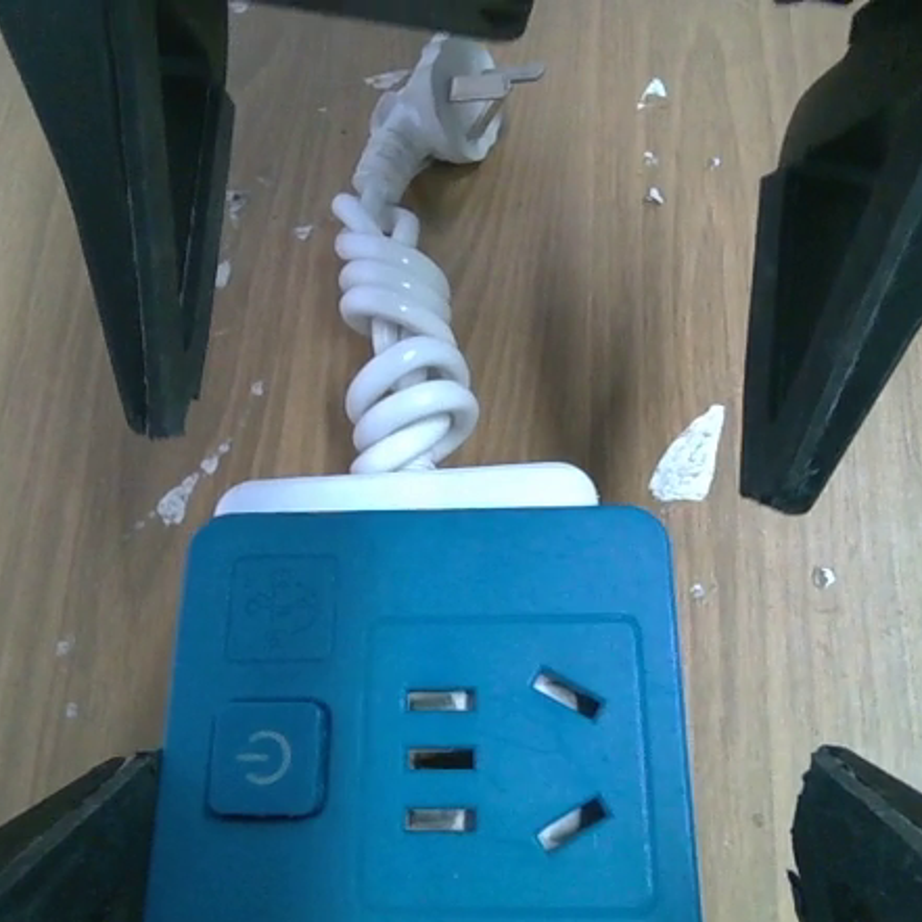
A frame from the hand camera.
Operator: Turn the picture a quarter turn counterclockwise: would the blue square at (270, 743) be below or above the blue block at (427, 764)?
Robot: Below
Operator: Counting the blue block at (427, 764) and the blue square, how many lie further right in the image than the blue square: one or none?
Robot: One
